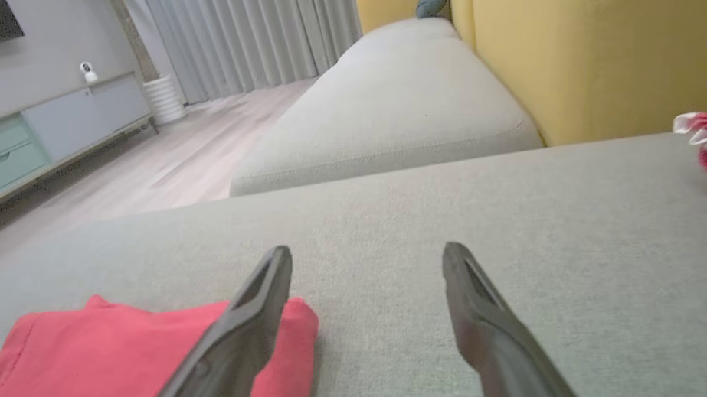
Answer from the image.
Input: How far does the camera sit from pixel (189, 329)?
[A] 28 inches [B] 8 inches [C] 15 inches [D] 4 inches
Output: [B]
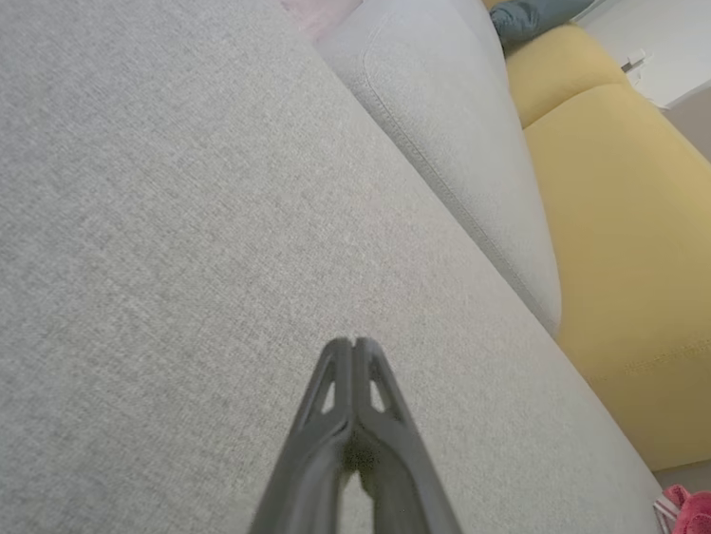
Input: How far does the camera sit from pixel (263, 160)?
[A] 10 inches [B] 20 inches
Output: [A]
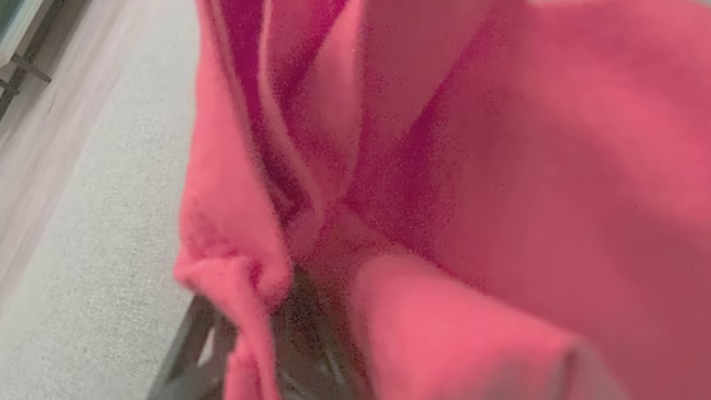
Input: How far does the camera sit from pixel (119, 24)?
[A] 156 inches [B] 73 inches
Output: [B]
